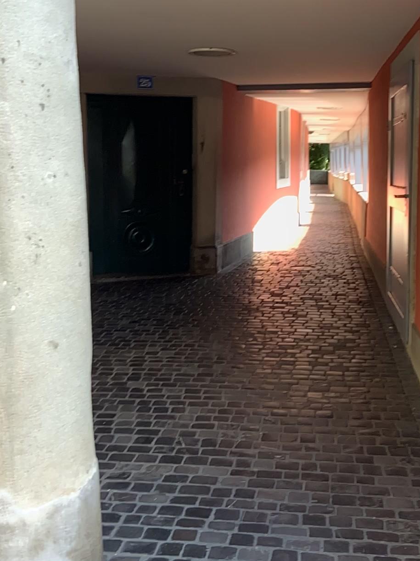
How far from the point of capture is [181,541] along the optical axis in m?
2.63

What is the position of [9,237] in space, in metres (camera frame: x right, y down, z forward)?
(-0.52, -0.11, 1.95)

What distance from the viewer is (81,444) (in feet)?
7.07

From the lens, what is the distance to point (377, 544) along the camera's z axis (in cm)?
258

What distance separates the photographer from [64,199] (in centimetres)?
201

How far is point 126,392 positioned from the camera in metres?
4.10

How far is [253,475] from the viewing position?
311 cm

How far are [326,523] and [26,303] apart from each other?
1430 mm

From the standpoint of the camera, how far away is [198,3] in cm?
396

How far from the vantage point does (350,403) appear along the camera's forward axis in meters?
3.90

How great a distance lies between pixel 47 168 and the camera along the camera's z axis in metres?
1.96

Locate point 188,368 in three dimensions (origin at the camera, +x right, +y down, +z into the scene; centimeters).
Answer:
(-13, 53, 450)

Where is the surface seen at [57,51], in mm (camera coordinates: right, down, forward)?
(-411, -616, 1955)

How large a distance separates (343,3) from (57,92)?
2.48m
